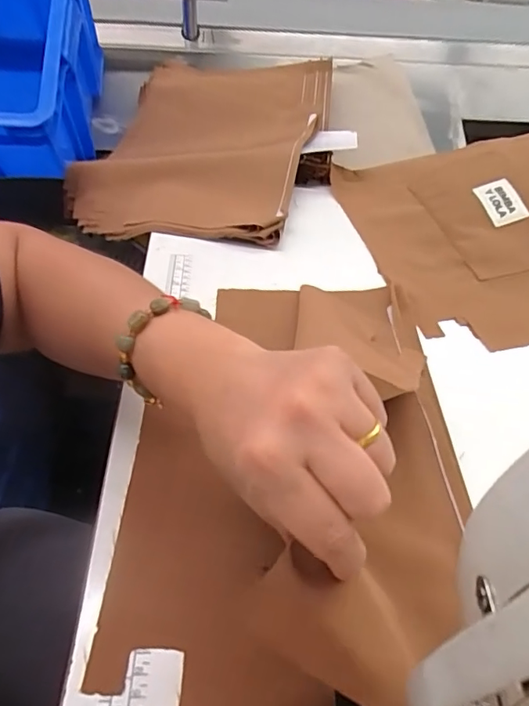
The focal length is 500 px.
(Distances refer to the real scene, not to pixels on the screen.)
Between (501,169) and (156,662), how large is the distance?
0.599m

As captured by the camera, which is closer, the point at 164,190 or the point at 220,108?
the point at 164,190

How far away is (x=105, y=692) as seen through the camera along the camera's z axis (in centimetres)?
25.8

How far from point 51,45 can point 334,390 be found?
0.580m

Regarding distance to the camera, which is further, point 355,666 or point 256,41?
point 256,41

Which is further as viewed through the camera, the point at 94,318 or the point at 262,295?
the point at 262,295

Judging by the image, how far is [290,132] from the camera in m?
0.712

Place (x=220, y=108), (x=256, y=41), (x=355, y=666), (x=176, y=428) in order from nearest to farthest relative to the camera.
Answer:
(x=355, y=666)
(x=176, y=428)
(x=220, y=108)
(x=256, y=41)

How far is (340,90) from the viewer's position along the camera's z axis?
0.860 meters

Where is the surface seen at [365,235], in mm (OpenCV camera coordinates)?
(118, -136, 577)

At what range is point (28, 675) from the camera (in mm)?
364

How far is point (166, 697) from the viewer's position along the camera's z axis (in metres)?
0.257

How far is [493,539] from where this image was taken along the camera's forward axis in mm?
152

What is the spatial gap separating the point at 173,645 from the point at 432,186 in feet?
1.792

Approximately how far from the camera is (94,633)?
0.276 m

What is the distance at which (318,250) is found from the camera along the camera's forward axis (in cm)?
54.4

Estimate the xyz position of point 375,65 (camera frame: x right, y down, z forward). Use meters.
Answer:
(0.199, -0.517, 0.897)

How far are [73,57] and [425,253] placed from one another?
1.701 ft

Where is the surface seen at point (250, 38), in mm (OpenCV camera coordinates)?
(-23, -541, 865)

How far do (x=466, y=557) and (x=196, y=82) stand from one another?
83.3 centimetres

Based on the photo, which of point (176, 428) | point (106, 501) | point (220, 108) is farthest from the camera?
point (220, 108)

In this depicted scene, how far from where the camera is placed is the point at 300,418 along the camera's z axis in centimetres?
20.3

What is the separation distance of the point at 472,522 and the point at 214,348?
0.162m
